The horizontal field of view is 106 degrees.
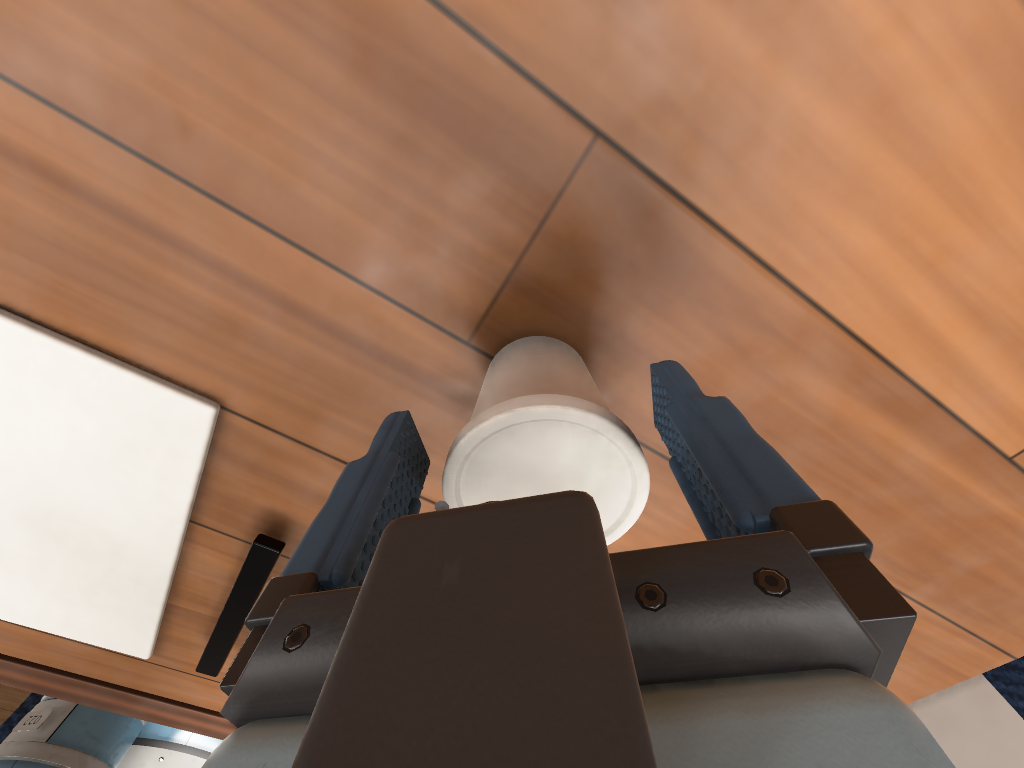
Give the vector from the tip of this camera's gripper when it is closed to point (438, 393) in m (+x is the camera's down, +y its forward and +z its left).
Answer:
(-0.007, 0.079, 0.053)

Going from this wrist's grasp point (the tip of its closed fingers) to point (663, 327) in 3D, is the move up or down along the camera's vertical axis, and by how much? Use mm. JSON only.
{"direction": "up", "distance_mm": 44}

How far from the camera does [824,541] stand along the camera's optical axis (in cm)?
7.0

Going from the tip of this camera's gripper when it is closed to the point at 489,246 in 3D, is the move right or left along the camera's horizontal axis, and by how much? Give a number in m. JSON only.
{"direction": "left", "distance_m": 0.019}

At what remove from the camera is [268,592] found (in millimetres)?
89

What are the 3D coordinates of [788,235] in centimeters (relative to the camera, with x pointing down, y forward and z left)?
(-7.2, 18.9, -13.5)

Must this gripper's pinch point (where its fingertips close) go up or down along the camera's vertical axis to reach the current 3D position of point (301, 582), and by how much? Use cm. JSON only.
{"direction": "down", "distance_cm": 3.3}

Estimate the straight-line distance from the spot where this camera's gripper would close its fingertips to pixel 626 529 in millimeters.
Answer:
60

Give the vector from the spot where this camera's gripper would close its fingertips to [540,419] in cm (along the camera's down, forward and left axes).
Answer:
(-0.1, -2.4, -0.2)

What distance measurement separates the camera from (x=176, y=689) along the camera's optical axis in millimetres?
421

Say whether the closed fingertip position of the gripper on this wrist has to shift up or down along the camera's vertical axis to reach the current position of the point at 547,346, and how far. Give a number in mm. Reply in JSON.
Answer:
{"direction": "up", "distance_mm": 32}

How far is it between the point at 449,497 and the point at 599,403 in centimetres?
7.1

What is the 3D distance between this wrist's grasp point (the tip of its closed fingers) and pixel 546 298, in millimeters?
77

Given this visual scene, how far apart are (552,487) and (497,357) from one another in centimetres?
8.5

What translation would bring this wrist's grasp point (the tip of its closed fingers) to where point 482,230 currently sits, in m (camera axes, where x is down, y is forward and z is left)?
(-0.089, 0.034, 0.023)

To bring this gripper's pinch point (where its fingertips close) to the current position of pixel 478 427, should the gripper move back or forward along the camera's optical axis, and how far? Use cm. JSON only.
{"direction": "back", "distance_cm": 2.1}

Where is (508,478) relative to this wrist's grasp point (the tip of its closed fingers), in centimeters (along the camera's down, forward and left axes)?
(2.3, -0.9, 0.9)

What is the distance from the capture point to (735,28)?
153mm

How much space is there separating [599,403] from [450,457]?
0.06 m

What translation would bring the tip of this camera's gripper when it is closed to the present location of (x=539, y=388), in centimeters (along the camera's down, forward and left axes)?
(-1.1, -0.5, -0.3)
